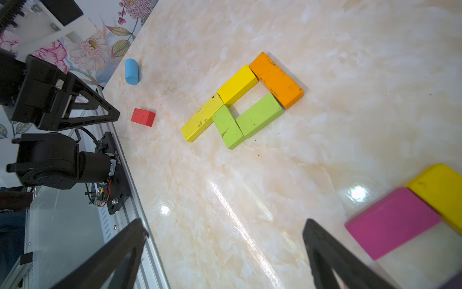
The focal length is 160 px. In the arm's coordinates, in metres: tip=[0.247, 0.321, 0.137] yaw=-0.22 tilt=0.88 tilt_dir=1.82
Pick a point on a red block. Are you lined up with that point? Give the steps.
Red block: at (143, 116)
Going straight down, the gripper lands at: (274, 211)
Error right in the image ≈ -0.266 m
Error up in the image ≈ 0.166 m
Image right, in the arm's axes = (cos(yaw), sin(yaw)) = (cos(-0.22), sin(-0.22)) = (0.976, -0.218)
Image up, in the arm's axes = (-sin(yaw), cos(yaw)) = (0.218, 0.976)
Move = error right × image right + error up × image up = -0.266 × (0.976, -0.218) + 0.166 × (0.218, 0.976) = (-0.223, 0.220) m
Goal = tip + move = (0.247, 0.321) + (-0.223, 0.220) = (0.024, 0.541) m
Distance to move = √((-0.223)² + 0.220²) = 0.313 m
Lined up (within 0.02 m)? 0.313 ≥ 0.02, so no
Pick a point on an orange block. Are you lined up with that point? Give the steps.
Orange block: at (287, 92)
Going straight down, the gripper lands at: (274, 211)
Error right in the image ≈ 0.031 m
Error up in the image ≈ 0.137 m
Image right, in the arm's axes = (cos(yaw), sin(yaw)) = (cos(-0.22), sin(-0.22)) = (0.976, -0.218)
Image up, in the arm's axes = (-sin(yaw), cos(yaw)) = (0.218, 0.976)
Move = error right × image right + error up × image up = 0.031 × (0.976, -0.218) + 0.137 × (0.218, 0.976) = (0.060, 0.127) m
Goal = tip + move = (0.247, 0.321) + (0.060, 0.127) = (0.307, 0.448) m
Distance to move = √(0.060² + 0.127²) = 0.140 m
Lined up (within 0.02 m)? 0.140 ≥ 0.02, so no
